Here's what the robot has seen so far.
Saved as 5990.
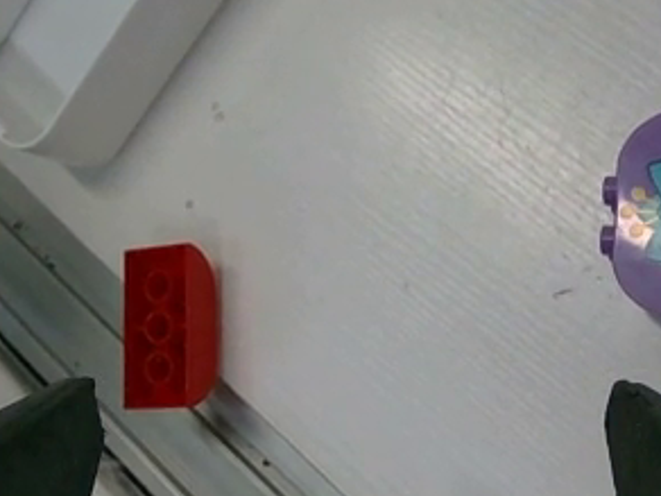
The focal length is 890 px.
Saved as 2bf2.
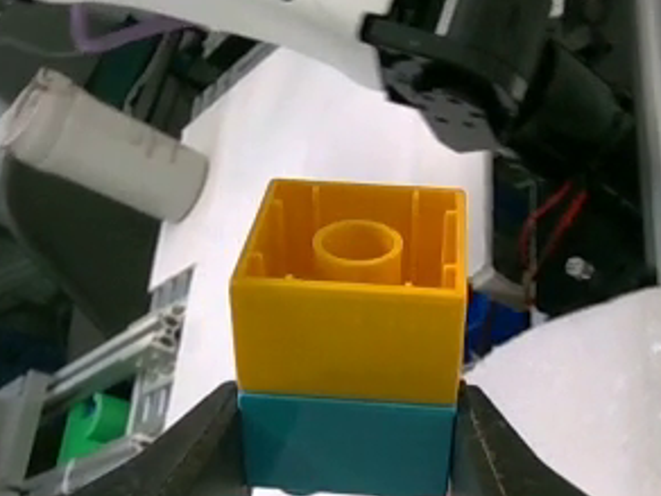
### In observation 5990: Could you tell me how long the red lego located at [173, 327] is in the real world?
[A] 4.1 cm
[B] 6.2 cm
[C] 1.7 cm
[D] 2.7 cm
[B] 6.2 cm

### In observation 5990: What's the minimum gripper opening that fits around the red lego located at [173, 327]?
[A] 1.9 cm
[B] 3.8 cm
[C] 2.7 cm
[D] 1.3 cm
[B] 3.8 cm

